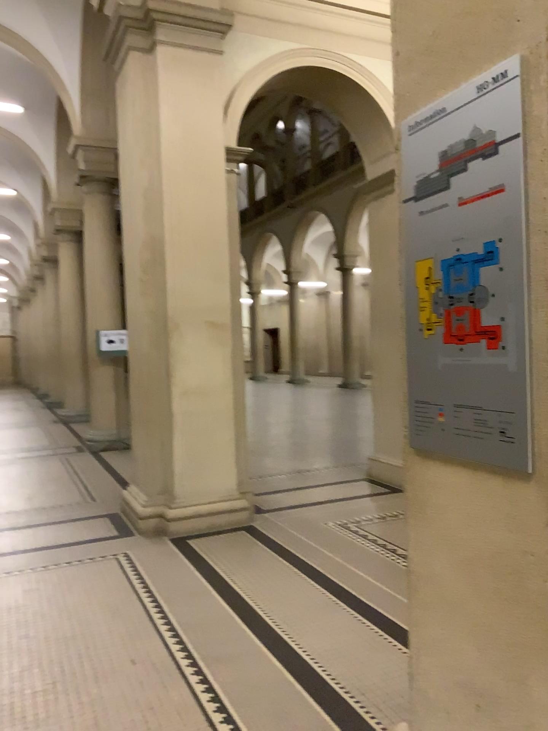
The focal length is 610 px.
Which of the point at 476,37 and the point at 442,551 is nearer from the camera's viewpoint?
the point at 476,37

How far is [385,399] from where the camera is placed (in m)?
1.78

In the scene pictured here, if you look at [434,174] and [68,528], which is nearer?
[434,174]

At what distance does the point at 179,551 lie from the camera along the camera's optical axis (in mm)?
4414

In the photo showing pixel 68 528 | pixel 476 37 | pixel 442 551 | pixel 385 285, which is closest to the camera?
pixel 476 37

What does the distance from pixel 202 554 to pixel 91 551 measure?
842 millimetres

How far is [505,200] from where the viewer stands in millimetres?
1365

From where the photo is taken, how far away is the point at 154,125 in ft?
15.9

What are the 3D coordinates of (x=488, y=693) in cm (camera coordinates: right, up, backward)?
(52, -81, -146)

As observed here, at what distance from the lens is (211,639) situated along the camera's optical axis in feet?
10.0

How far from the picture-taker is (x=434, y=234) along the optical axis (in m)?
1.57

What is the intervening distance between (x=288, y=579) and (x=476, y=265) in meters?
2.89

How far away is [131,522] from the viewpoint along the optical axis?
487cm

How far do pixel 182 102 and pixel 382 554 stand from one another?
12.5 feet

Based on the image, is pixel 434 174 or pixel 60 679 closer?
pixel 434 174

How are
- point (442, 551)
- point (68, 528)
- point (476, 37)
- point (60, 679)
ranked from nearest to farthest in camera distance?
point (476, 37), point (442, 551), point (60, 679), point (68, 528)

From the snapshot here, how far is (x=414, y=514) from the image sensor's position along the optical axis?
5.44ft

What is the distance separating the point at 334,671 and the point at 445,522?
4.90ft

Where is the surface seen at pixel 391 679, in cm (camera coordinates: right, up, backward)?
(51, -138, -261)

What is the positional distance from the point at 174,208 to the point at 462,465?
3.93m

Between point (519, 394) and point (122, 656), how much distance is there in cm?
243

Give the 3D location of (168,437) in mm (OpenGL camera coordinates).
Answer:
(-836, -635, -4871)

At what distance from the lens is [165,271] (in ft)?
16.0
